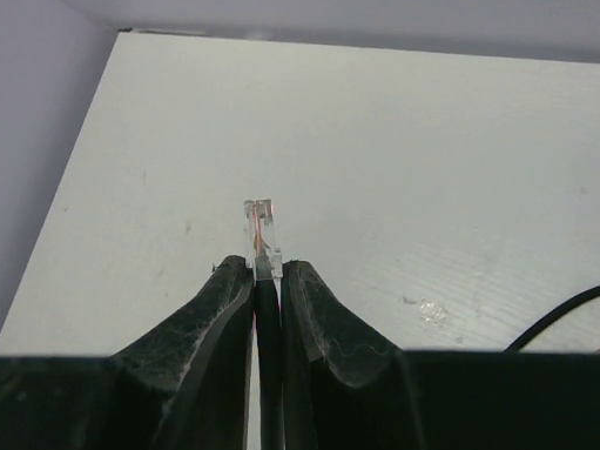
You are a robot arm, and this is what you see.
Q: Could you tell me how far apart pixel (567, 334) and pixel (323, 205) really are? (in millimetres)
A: The distance is about 216 millimetres.
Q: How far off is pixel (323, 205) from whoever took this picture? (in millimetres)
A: Maybe 462 millimetres.
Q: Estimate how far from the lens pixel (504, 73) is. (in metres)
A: 0.394 metres from the camera.
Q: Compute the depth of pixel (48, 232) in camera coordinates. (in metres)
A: It's roughly 0.725 metres from the lens.
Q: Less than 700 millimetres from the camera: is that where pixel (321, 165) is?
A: yes
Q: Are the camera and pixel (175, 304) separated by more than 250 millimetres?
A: yes
